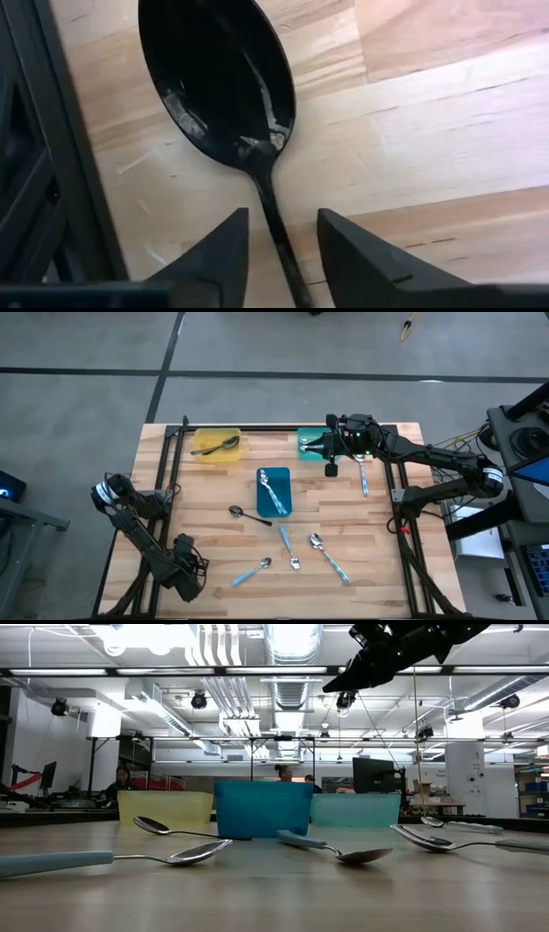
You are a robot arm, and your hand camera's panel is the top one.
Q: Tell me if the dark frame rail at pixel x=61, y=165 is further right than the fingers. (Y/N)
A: N
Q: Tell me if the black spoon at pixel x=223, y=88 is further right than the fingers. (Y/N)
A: N
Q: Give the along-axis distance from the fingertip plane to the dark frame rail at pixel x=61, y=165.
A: 1.2 cm
